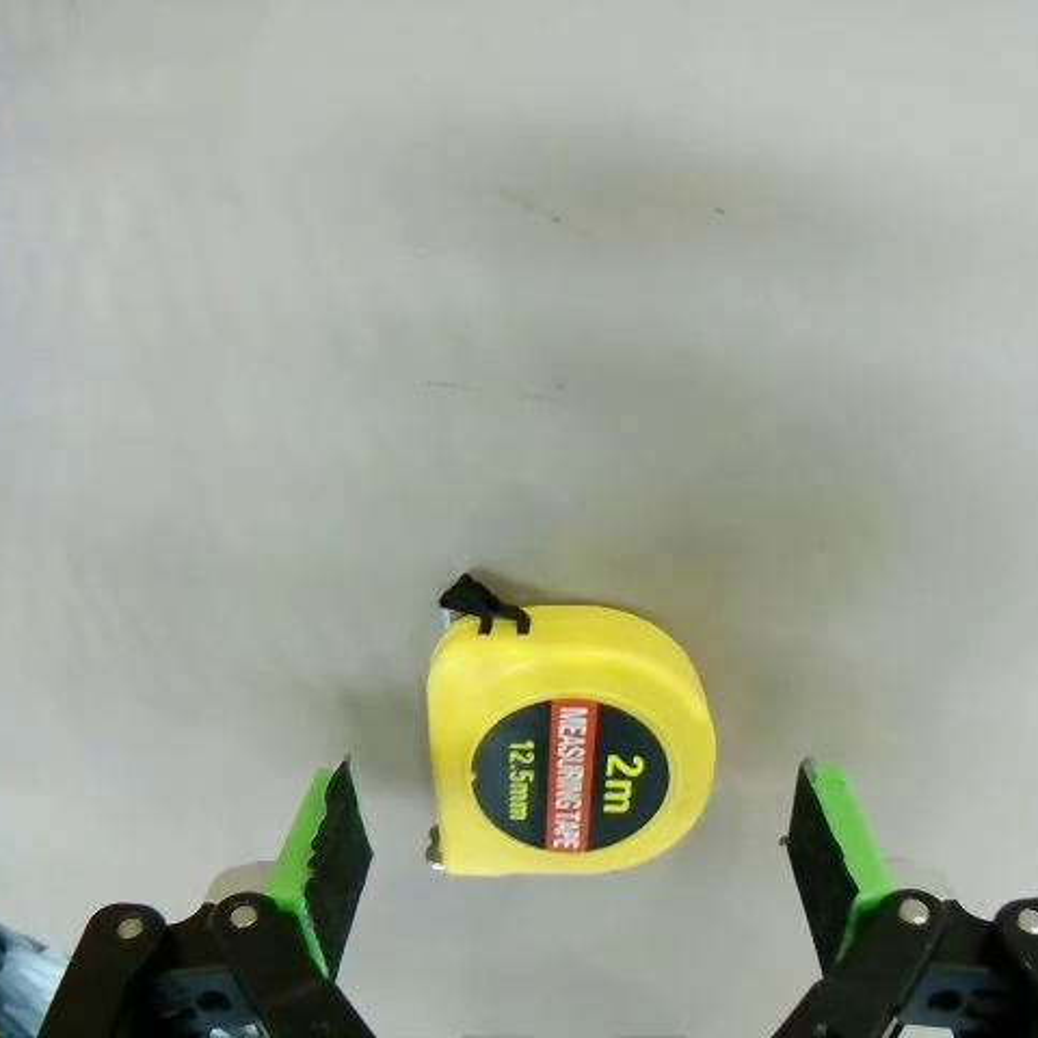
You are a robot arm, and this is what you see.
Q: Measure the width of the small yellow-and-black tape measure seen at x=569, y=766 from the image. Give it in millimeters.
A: 54 millimetres
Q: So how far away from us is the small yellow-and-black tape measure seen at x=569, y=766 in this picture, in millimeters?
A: 148 millimetres
